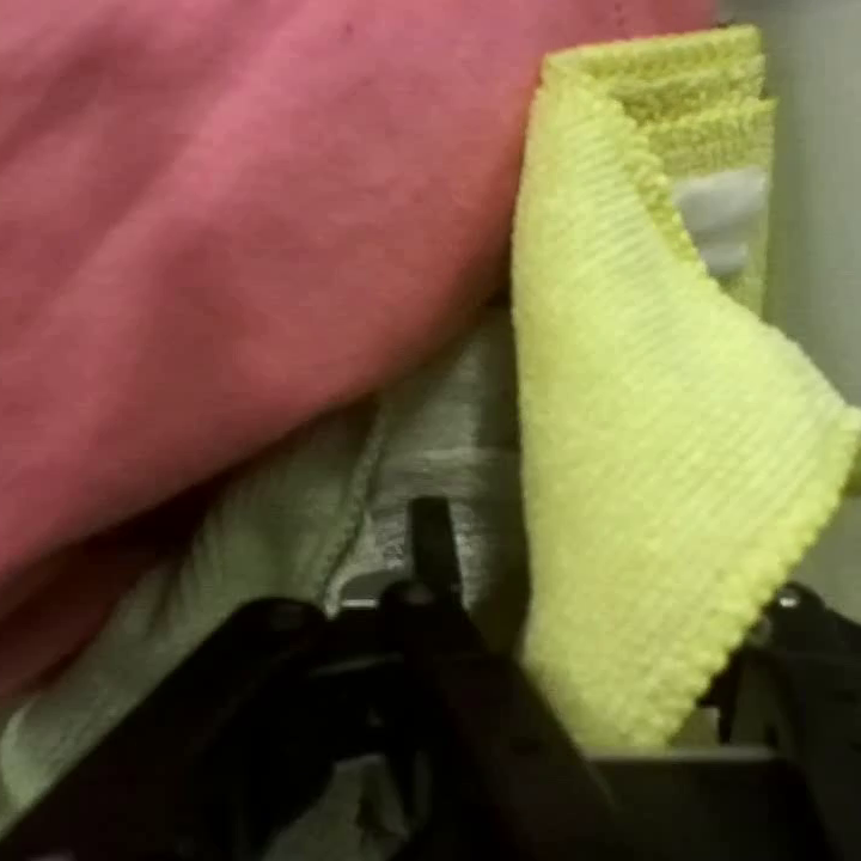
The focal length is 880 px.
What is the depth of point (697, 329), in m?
0.121
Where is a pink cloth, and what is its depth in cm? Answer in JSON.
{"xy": [42, 240], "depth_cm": 10.8}
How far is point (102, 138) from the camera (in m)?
0.109
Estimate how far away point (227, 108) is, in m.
0.111
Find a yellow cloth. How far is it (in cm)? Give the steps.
Pixel: (701, 450)
Endpoints: (521, 392), (828, 383)
Apparent size = sqrt((828 - 521)^2 + (392 - 383)^2) = 307 px
Real size: about 4.1 cm
Distance from the camera = focal length * real size / apparent size = 880 * 4.1 / 307 = 11.8 cm
